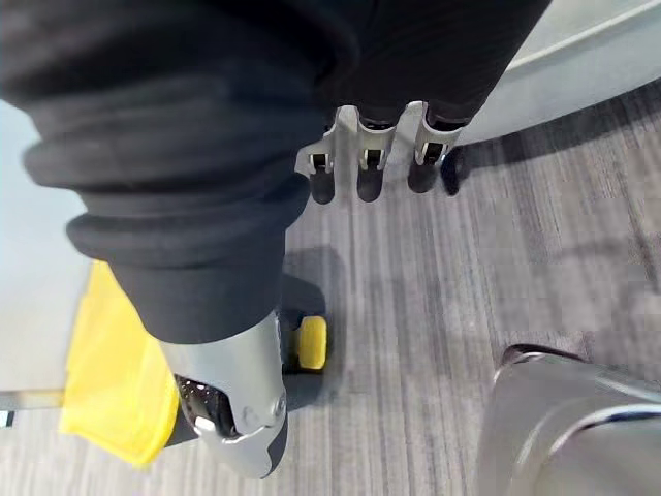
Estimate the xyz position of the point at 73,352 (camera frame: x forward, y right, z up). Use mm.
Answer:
(583, -465, -174)

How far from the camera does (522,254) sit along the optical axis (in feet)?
1.890

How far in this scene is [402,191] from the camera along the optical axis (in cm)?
75.4

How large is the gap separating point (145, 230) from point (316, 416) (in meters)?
0.756

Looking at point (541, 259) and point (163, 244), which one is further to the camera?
point (541, 259)

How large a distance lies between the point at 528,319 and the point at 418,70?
1.948 ft

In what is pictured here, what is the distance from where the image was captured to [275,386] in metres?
0.080

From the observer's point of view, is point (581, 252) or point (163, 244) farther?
point (581, 252)

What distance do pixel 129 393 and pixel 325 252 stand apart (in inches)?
21.38

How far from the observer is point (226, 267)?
61mm

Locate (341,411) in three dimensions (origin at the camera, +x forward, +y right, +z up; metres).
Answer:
(0.685, 0.042, -0.333)

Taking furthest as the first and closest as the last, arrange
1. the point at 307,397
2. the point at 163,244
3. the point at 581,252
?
the point at 307,397, the point at 581,252, the point at 163,244

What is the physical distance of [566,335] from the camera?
506mm

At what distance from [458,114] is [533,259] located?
572 mm

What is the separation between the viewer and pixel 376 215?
0.781 meters

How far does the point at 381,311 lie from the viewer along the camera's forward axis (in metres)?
0.697

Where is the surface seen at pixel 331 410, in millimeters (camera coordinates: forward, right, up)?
(700, 20, -338)

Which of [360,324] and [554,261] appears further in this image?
[360,324]

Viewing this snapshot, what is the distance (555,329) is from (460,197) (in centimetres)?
30.4

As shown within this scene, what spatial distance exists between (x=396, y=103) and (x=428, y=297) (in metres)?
0.605

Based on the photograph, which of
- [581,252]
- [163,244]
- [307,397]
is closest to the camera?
[163,244]

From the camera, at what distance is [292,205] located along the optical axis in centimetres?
6.6

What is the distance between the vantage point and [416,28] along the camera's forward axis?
0.203ft
